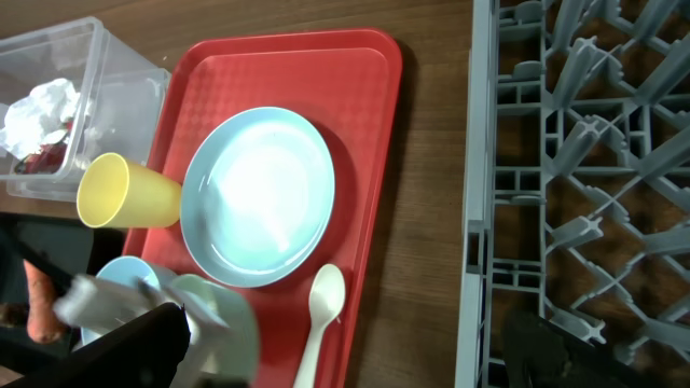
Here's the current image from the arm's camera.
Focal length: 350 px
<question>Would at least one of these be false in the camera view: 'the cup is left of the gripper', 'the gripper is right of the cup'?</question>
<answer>no</answer>
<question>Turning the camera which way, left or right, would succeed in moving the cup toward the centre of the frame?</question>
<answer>left</answer>
